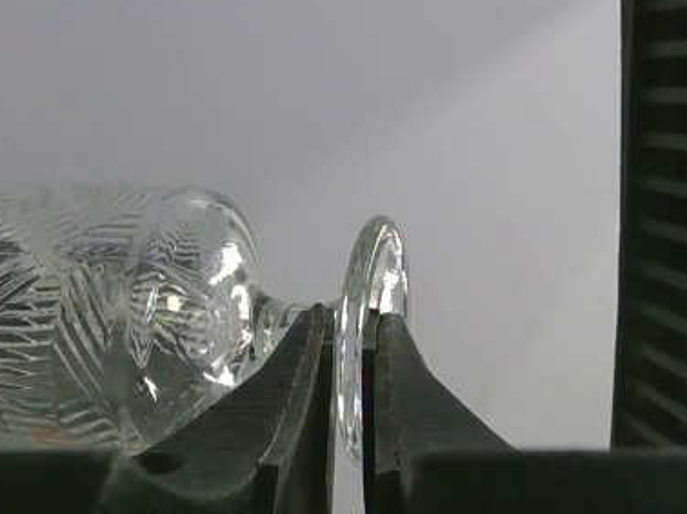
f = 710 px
So how far away from us is the surface at [431, 106] in this picture?
716 millimeters

Please tell me the depth of the surface at [671, 135] as seen from the camera.
2425 millimeters

Next, the distance between the surface at [598, 9] and the surface at [666, 356].
2118 millimeters

